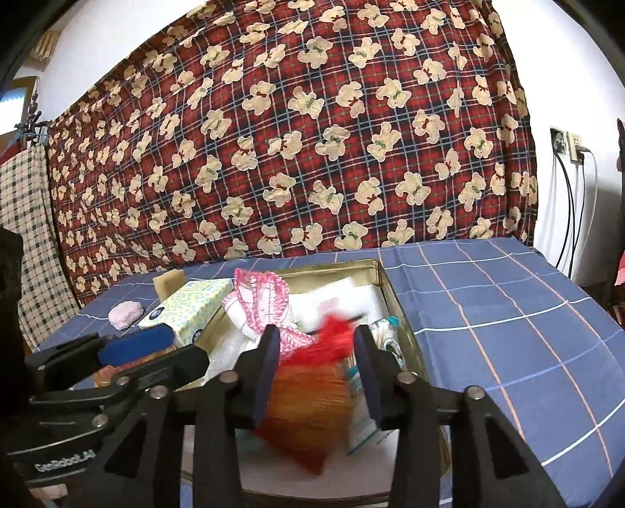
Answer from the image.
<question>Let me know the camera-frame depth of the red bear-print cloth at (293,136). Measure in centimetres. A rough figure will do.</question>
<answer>43 centimetres</answer>
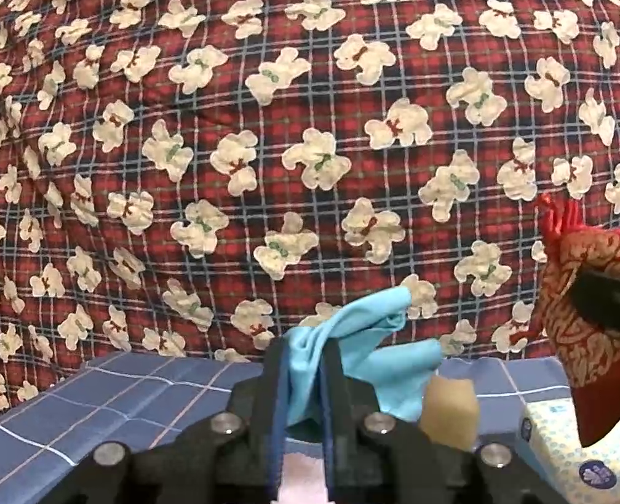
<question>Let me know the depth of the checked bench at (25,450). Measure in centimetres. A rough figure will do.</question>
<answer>23 centimetres</answer>
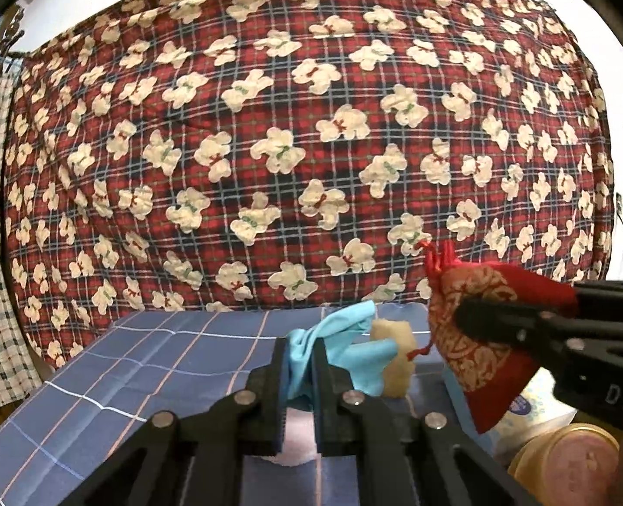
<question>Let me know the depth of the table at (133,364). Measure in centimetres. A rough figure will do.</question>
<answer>26 centimetres</answer>
